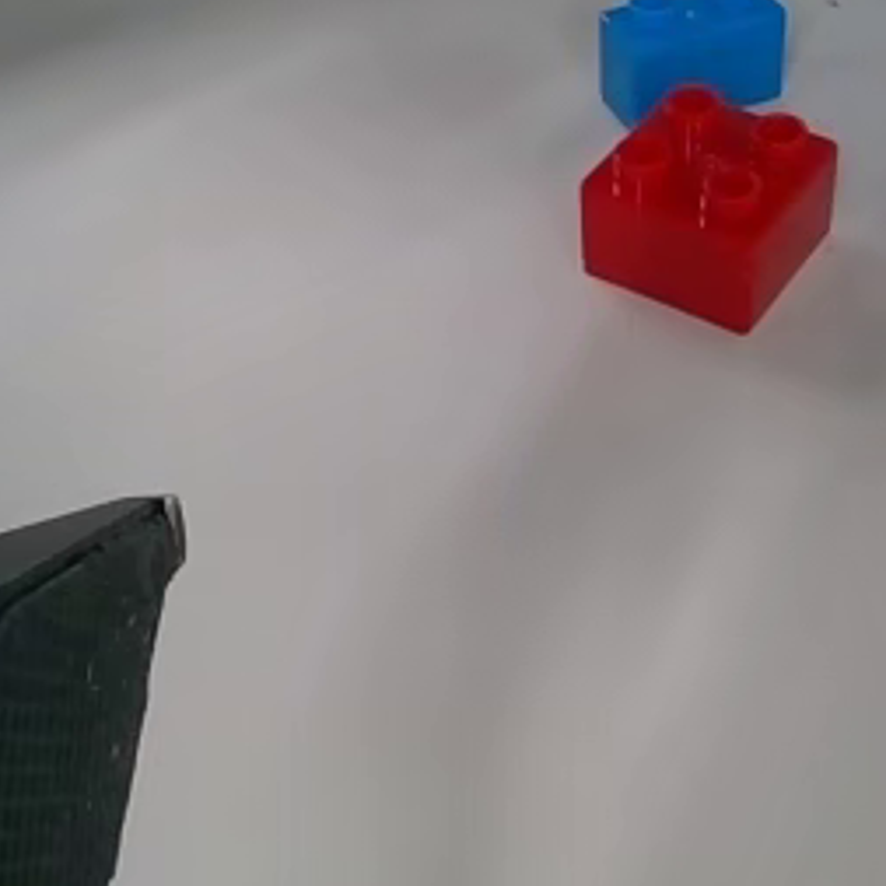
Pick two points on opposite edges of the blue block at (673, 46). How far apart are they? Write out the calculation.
Actual size ≈ 3.4 cm
Endpoints: (602, 58), (785, 29)
Size in pixels = sqrt((785 - 602)^2 + (58 - 29)^2) = 185 px
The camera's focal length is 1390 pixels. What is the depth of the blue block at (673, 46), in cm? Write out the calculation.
Distance from the camera = focal length * actual size / size in pixels = 1390 * 3.4 / 185 = 25.5 cm
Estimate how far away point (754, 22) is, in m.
0.25
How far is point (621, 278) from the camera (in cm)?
23.5
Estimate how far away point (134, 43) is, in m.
0.29
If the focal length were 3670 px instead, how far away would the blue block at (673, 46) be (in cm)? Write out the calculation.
Distance from the camera = focal length * actual size / size in pixels = 3670 * 3.4 / 185 = 67.4 cm
